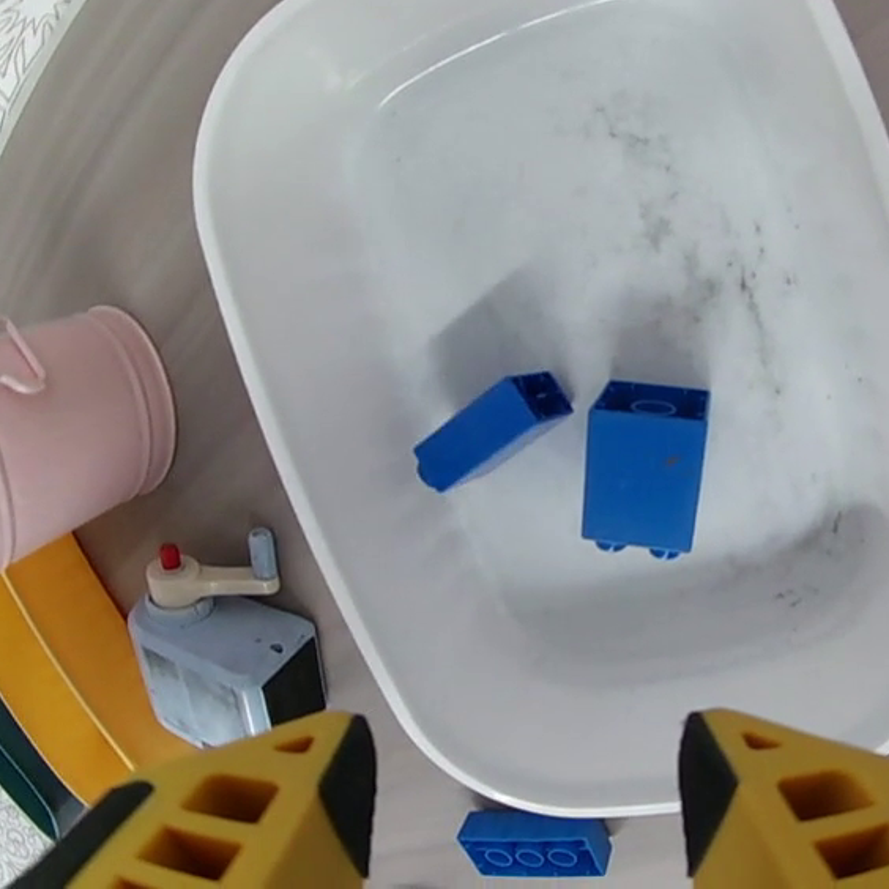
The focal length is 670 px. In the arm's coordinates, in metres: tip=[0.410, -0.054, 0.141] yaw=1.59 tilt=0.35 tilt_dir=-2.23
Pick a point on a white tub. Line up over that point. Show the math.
White tub: pixel (591, 136)
Where the gripper would land: (641, 520)
Gap right in the image ≈ -0.020 m
Gap up in the image ≈ 0.103 m
Image right, in the arm's axes = (cos(yaw), sin(yaw)) = (cos(1.59), sin(1.59)) = (-0.019, 1.000)
Image up, in the arm's axes = (-sin(yaw), cos(yaw)) = (-1.000, -0.019)
Move = gap right × image right + gap up × image up = -0.020 × (-0.019, 1.000) + 0.103 × (-1.000, -0.019) = (-0.103, -0.022) m
New position = tip + move = (0.410, -0.054) + (-0.103, -0.022) = (0.307, -0.076) m
Length of the move = √((-0.103)² + (-0.022)²) = 0.105 m
Lined up before moving (within 0.02 m)? 0.105 ≥ 0.02, so no
